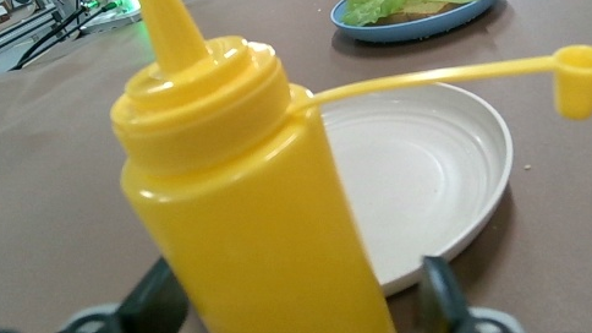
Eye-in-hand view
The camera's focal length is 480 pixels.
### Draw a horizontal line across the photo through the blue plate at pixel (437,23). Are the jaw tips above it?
no

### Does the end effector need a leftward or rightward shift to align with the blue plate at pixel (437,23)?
right

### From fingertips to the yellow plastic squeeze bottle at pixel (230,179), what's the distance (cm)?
9.0 centimeters

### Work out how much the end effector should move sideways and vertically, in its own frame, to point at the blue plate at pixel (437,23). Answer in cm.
10.9 centimeters to the right and 9.7 centimeters up

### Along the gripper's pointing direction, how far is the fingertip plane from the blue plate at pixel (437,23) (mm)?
303 millimeters

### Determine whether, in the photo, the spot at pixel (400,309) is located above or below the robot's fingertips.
below

